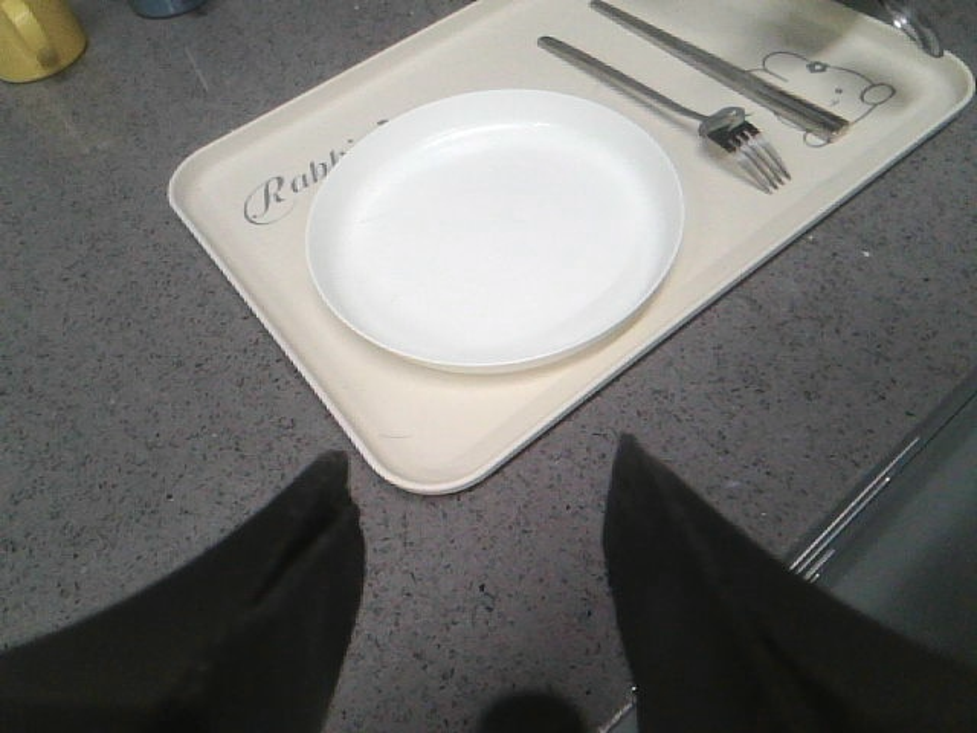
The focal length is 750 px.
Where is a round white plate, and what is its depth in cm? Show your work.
Location: (496, 228)
Edges: (307, 230), (681, 230)
Apparent size = 681 - 307 = 374 px
Actual size ≈ 18.0 cm
Depth = focal length * actual size / apparent size = 750 * 18.0 / 374 = 36.1 cm
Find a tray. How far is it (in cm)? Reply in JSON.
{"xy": [435, 431], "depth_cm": 31.5}
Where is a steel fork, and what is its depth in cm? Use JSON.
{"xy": [727, 129], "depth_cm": 38.7}
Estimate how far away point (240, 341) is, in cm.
35.9
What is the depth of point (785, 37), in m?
0.441
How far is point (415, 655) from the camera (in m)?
0.265
